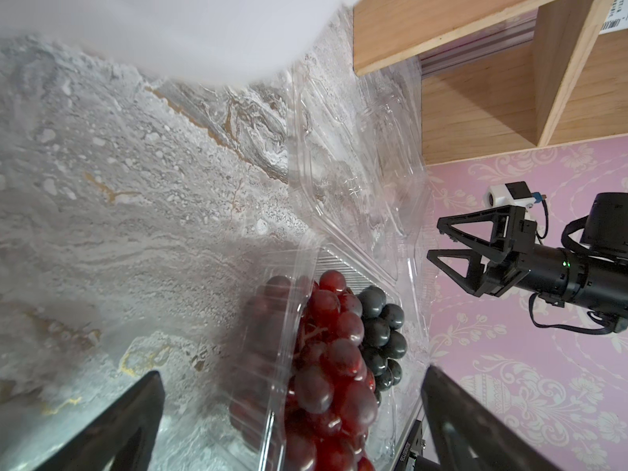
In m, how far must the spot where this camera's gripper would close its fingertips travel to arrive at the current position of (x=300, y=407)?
0.037

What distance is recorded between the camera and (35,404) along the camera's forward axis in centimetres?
8.3

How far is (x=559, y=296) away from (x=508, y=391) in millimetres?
438

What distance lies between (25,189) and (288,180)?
0.147 metres

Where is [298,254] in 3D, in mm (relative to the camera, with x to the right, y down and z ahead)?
(-13, 14, 215)

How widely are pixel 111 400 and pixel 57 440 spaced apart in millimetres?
18

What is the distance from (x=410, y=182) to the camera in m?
0.542

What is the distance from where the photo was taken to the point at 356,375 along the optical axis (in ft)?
0.411

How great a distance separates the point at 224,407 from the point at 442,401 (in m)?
0.120

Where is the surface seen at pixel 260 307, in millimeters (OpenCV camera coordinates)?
(-34, 42, 164)

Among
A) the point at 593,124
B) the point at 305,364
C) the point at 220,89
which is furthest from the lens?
the point at 593,124

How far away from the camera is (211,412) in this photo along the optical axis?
143mm

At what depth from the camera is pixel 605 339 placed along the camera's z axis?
0.566 metres

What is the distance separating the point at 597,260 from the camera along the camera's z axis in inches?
12.83

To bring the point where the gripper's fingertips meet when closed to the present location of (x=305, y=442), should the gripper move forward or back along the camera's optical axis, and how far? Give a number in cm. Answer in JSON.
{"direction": "forward", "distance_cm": 2.0}

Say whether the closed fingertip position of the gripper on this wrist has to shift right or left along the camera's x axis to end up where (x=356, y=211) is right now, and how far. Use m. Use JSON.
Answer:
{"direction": "right", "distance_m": 0.057}

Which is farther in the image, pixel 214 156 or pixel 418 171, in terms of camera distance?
pixel 418 171

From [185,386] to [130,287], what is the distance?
0.057 m

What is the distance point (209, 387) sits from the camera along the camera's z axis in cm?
14.2

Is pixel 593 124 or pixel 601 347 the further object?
pixel 601 347

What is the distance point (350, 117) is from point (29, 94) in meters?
0.274

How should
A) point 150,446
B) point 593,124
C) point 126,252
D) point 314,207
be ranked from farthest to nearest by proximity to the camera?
point 593,124, point 314,207, point 126,252, point 150,446

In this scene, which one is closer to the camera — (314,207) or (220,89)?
(220,89)

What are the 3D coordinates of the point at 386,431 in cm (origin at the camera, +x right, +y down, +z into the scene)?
(10.1, 26.0, 38.8)

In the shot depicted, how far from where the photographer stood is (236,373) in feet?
0.511

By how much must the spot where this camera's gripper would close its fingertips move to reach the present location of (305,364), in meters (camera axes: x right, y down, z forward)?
(0.003, 0.008, 0.032)

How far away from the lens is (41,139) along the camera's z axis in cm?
8.5
